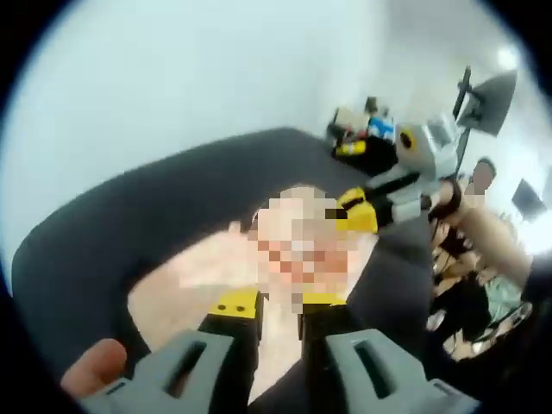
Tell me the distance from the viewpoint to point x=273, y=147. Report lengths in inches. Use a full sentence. Seen from the camera, point x=273, y=147 lies at a depth of 21.6 inches.
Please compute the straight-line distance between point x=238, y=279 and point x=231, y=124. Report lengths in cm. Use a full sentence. The Euclidean distance from point x=238, y=279 to point x=231, y=124 measures 47.8 centimetres.
